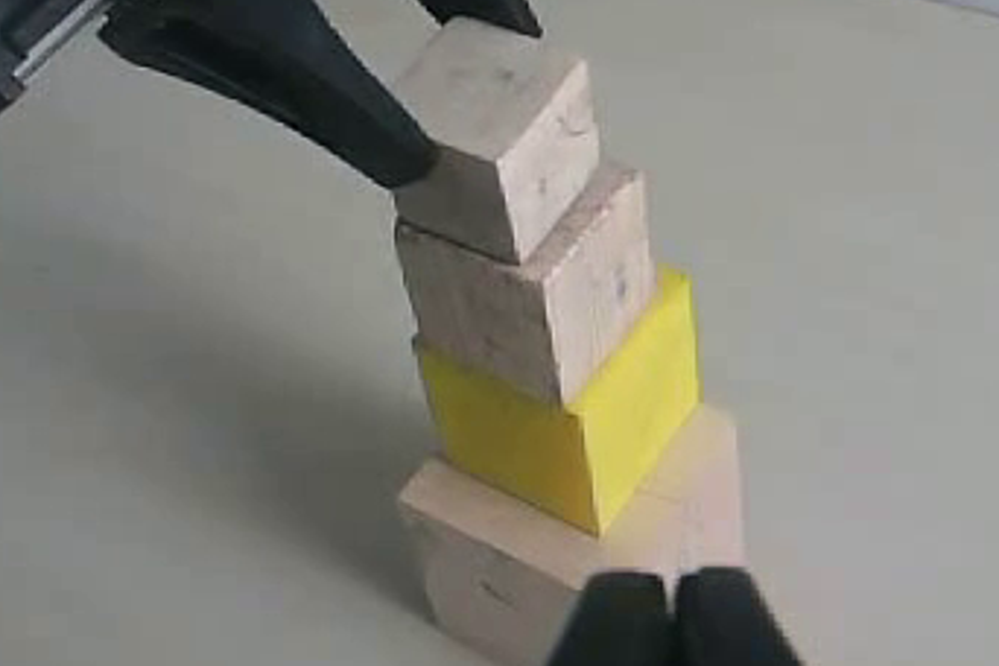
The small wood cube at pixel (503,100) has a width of 5.1 cm.
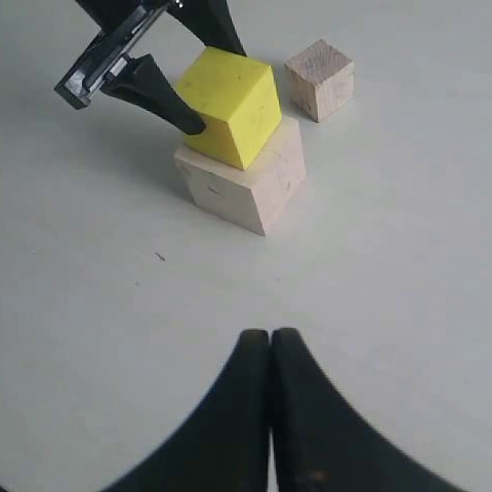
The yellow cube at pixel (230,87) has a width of 8.9 cm.
